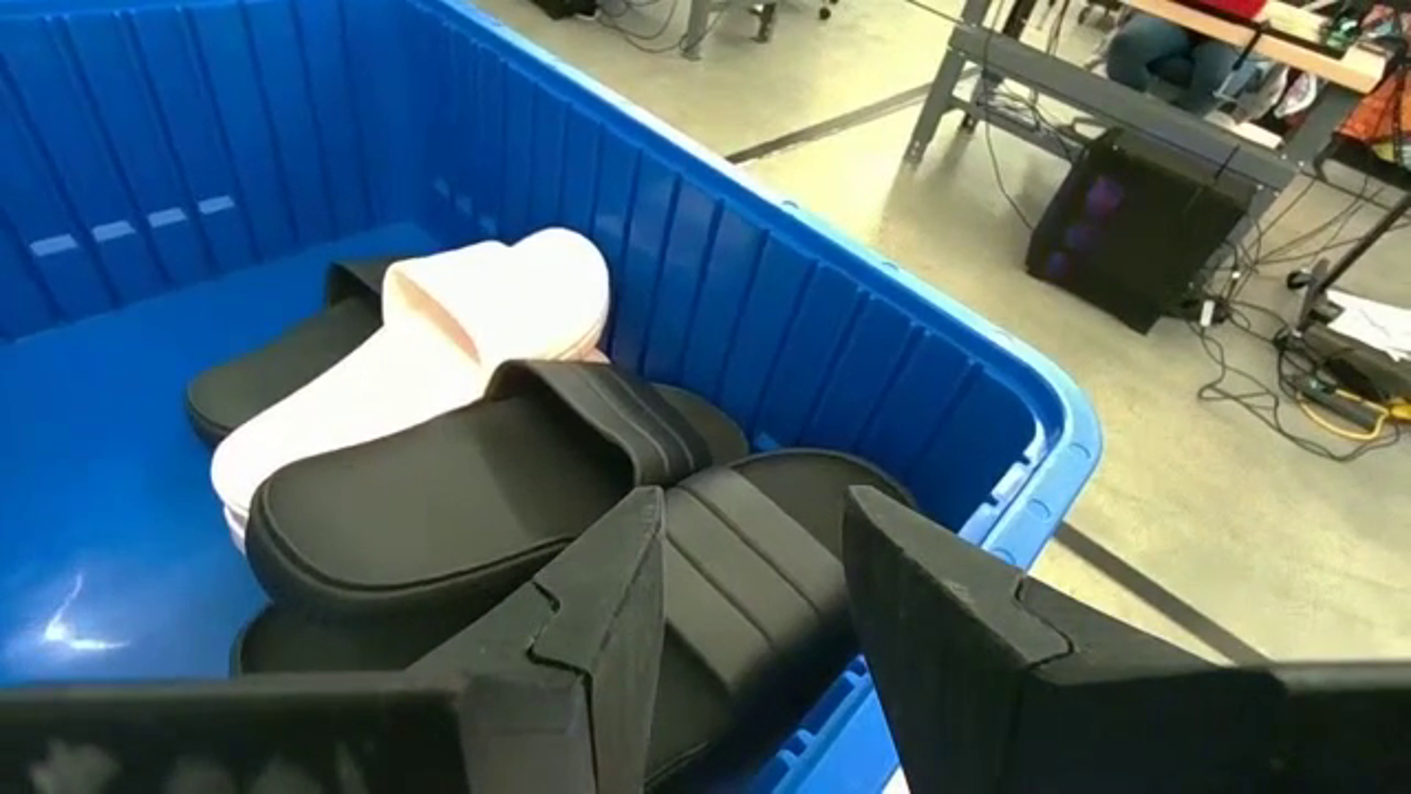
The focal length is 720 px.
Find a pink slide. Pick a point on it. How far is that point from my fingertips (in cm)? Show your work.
Where the fingertips would meet: pixel (770, 517), depth ≈ 10.9 cm
Pink slide: pixel (492, 301), depth ≈ 39.4 cm
Ahead = object depth − fingertip depth = 39.4 − 10.9 = 28.5 cm
Right of the fingertips ≈ -12.4 cm
Down from the fingertips ≈ -6.9 cm
Straight-line distance = √(ahead² + right² + down²) = √(28.5² + (-12.4)² + (-6.9)²) = 31.8 cm
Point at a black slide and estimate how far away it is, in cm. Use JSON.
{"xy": [252, 382], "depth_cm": 42.6}
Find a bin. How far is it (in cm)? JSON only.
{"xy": [248, 140], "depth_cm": 50.3}
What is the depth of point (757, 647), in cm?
27.7
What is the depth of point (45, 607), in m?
0.37
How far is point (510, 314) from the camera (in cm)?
39.3
